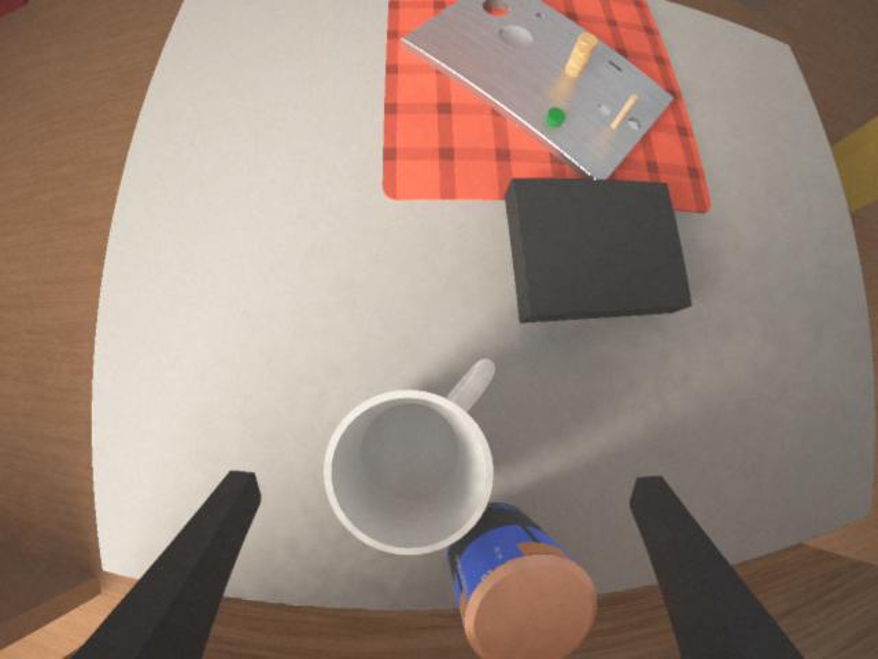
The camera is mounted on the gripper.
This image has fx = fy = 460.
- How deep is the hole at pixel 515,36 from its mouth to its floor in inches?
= 0.2
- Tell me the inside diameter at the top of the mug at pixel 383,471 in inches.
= 2.9
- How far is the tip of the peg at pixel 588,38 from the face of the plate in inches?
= 1.8
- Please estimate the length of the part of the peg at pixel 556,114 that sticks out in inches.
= 0.3
